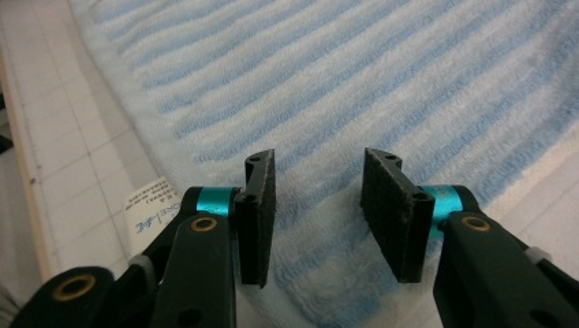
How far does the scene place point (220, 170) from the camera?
0.126 meters

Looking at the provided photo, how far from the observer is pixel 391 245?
7.5cm

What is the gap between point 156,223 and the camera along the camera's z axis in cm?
11.7

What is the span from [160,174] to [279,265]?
0.217 feet

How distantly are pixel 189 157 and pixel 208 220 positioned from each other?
0.222ft

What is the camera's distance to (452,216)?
66 mm

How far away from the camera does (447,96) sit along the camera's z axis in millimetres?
132

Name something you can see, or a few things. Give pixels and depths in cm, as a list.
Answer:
- white care label (146, 205): 12.2 cm
- towel (342, 82): 14.3 cm

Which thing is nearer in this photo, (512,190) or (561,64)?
(512,190)

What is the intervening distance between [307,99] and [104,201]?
0.100 meters

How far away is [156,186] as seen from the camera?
126 millimetres

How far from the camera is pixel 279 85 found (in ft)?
0.482

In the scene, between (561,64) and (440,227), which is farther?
(561,64)

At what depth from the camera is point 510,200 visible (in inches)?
4.15

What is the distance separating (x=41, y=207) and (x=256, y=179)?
110 millimetres

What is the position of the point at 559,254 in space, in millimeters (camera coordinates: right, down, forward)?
(87, 29, 95)

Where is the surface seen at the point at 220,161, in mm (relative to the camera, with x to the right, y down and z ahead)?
(-30, -1, 128)

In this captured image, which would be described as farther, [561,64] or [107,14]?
[107,14]
